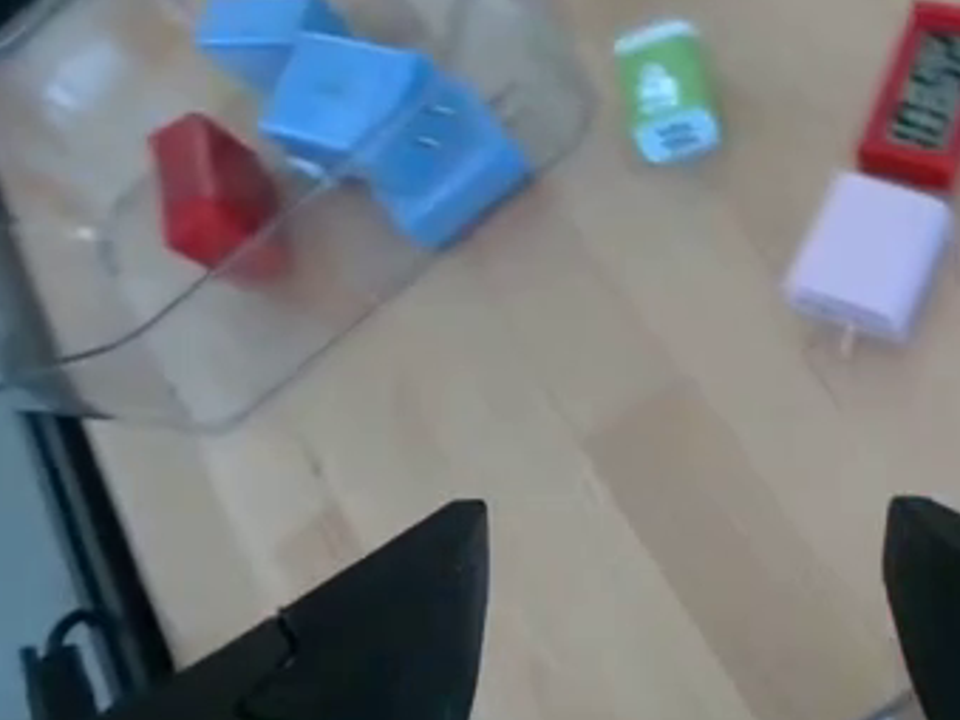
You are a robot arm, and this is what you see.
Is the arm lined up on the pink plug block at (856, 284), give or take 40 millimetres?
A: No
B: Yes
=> A: No
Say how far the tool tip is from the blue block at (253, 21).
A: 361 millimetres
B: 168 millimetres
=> A: 361 millimetres
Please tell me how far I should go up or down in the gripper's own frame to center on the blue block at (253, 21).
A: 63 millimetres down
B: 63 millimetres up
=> B: 63 millimetres up
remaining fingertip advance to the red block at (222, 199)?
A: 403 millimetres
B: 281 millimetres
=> B: 281 millimetres
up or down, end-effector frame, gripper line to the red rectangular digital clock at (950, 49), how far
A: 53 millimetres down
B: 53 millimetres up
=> B: 53 millimetres up
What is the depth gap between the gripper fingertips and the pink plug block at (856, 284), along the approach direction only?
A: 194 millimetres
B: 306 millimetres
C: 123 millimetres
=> A: 194 millimetres
